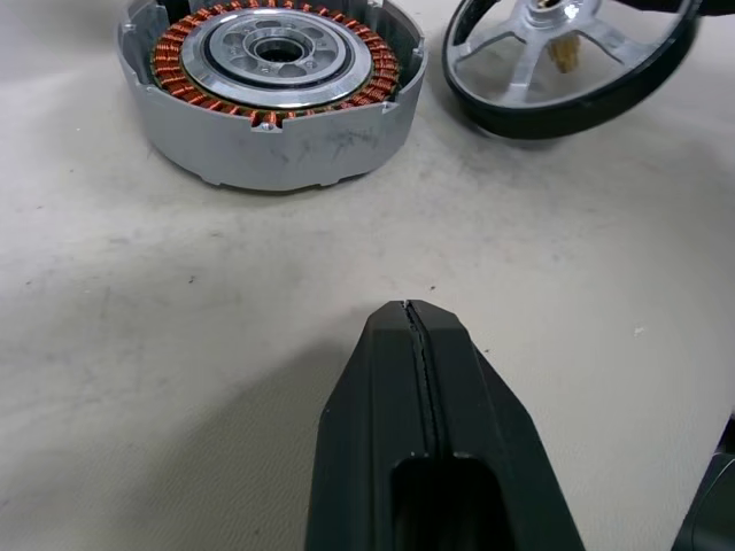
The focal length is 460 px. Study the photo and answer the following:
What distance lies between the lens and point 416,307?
0.324 ft

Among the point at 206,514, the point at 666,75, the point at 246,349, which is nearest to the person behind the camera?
the point at 206,514

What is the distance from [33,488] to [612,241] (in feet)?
0.51

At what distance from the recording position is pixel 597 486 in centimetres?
9.5

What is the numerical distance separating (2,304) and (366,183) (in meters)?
0.10

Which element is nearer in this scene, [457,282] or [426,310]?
[426,310]

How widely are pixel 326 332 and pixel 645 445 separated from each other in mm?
77

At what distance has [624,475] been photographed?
0.10 metres

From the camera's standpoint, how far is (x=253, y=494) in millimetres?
85

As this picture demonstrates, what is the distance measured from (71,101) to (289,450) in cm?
13.2

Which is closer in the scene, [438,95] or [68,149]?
[68,149]

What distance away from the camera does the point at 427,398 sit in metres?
0.07

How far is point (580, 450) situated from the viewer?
0.10 metres

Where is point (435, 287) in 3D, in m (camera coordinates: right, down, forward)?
(0.018, 0.003, 0.120)

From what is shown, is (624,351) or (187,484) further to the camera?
(624,351)

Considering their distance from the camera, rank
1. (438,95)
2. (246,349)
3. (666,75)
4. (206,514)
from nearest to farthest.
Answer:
(206,514) < (246,349) < (666,75) < (438,95)

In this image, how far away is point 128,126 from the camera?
5.53 inches

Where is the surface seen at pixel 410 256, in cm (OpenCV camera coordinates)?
(1.2, -0.6, 12.5)

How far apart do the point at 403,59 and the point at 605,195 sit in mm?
81

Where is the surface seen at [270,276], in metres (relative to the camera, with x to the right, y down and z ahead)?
(-0.025, 0.000, 0.115)

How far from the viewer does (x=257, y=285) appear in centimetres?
11.3

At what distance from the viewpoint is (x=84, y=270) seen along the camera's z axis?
0.11 meters

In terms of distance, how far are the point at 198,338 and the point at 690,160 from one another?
0.599 feet
